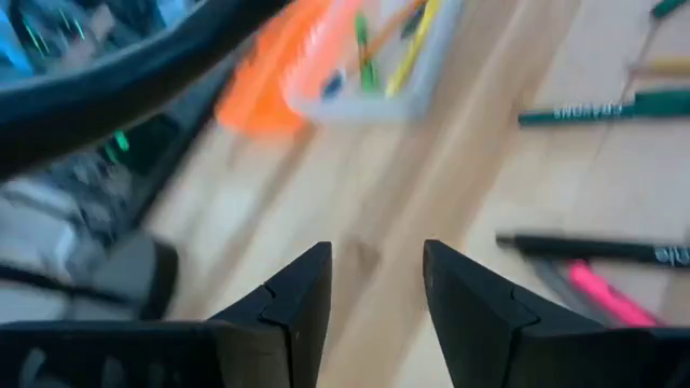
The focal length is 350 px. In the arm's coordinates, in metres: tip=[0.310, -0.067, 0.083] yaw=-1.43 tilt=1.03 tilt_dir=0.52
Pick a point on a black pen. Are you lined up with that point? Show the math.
Black pen: pixel (556, 247)
Spot straight below the gripper: (467, 323)
Offset right in the image: about 0.050 m
Offset up in the image: about 0.028 m
Image right, in the arm's axes = (cos(yaw), sin(yaw)) = (cos(-1.43), sin(-1.43)) = (0.140, -0.990)
Image up, in the arm's axes = (-sin(yaw), cos(yaw)) = (0.990, 0.140)
Move = offset right * image right + offset up * image up = 0.050 * (0.140, -0.990) + 0.028 * (0.990, 0.140) = (0.035, -0.046) m
Target = tip + move = (0.310, -0.067) + (0.035, -0.046) = (0.345, -0.113) m
Distance to move = sqrt(0.035^2 + (-0.046)^2) = 0.058 m
Lined up (within 0.02 m)? 0.058 >= 0.02, so no
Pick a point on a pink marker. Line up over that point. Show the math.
Pink marker: pixel (636, 317)
Spot straight below the gripper: (467, 323)
Offset right in the image: about 0.070 m
Offset up in the image: about -0.008 m
Image right, in the arm's axes = (cos(yaw), sin(yaw)) = (cos(-1.43), sin(-1.43)) = (0.140, -0.990)
Image up, in the arm's axes = (-sin(yaw), cos(yaw)) = (0.990, 0.140)
Move = offset right * image right + offset up * image up = 0.070 * (0.140, -0.990) + (-0.008) * (0.990, 0.140) = (0.002, -0.070) m
Target = tip + move = (0.310, -0.067) + (0.002, -0.070) = (0.312, -0.137) m
Distance to move = sqrt(0.002^2 + (-0.070)^2) = 0.070 m
Already lined up (within 0.02 m)? 0.070 >= 0.02, so no
